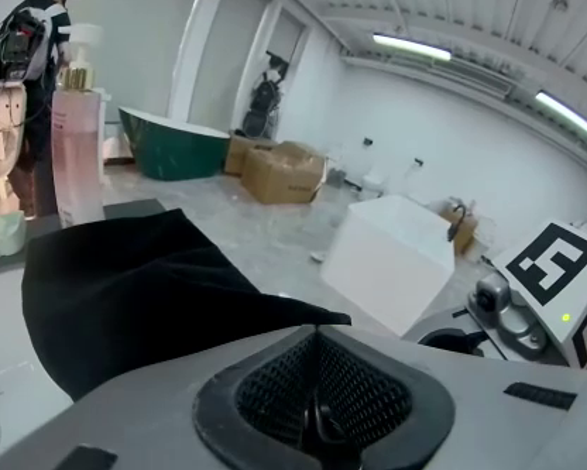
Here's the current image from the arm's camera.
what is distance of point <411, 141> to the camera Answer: 3.518 metres
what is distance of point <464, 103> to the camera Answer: 2.668 metres
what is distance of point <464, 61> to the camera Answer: 2.021 metres
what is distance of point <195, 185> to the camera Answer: 2.238 metres
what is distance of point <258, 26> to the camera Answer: 2.282 metres
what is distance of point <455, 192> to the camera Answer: 3.211 metres
